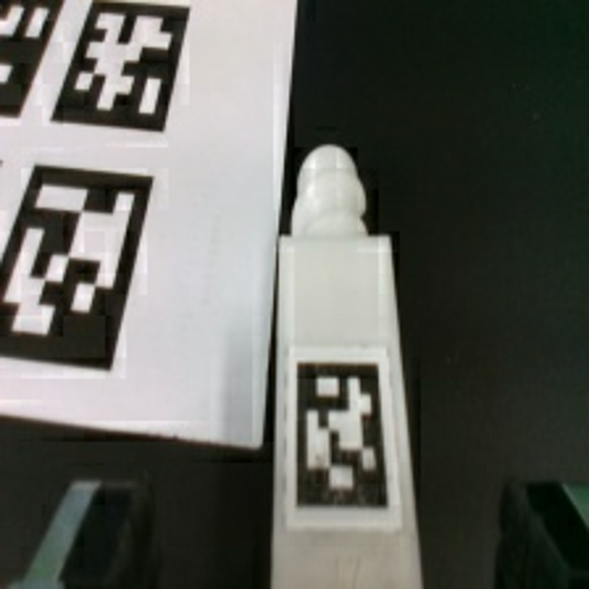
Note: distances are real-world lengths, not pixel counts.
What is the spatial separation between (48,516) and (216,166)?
8.6 centimetres

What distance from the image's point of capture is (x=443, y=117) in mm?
171

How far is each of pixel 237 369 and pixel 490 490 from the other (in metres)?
0.08

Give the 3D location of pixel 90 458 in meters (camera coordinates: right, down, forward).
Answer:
(-0.061, 0.028, 0.122)

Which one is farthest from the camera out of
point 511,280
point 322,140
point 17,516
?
point 322,140

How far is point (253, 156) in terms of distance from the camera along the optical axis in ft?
0.54

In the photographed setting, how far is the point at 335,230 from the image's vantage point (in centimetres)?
11.8

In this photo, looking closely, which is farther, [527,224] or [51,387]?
[527,224]

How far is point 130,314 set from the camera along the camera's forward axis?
139 millimetres

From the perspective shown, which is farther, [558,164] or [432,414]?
[558,164]

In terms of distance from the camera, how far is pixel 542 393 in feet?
0.42

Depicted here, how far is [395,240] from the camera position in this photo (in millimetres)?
149

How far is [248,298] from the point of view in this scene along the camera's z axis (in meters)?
0.14

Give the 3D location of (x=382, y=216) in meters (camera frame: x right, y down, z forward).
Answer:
(0.031, -0.015, 0.153)

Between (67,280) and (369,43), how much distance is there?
0.14 meters

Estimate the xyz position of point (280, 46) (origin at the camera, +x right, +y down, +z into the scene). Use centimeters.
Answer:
(-0.8, -6.2, 18.7)

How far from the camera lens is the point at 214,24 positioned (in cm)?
19.2

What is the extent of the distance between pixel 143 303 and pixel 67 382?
2.6 centimetres

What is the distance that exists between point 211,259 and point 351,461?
7.5 cm

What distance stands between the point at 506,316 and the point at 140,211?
0.426 feet

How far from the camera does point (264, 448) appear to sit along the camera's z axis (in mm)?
122

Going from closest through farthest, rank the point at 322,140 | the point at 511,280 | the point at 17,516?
the point at 17,516, the point at 511,280, the point at 322,140

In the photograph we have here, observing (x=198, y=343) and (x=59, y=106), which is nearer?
(x=198, y=343)
